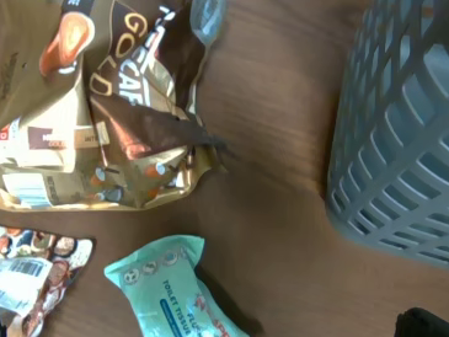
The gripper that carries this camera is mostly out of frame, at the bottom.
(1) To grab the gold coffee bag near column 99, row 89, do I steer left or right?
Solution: Left.
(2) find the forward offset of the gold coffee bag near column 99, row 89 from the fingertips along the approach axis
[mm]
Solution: Approx. 236 millimetres.
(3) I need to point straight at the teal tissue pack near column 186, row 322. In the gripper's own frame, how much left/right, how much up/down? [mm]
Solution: Left 8 millimetres, down 131 millimetres.
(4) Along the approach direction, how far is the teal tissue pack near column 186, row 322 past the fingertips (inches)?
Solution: Approx. 5.2 inches.
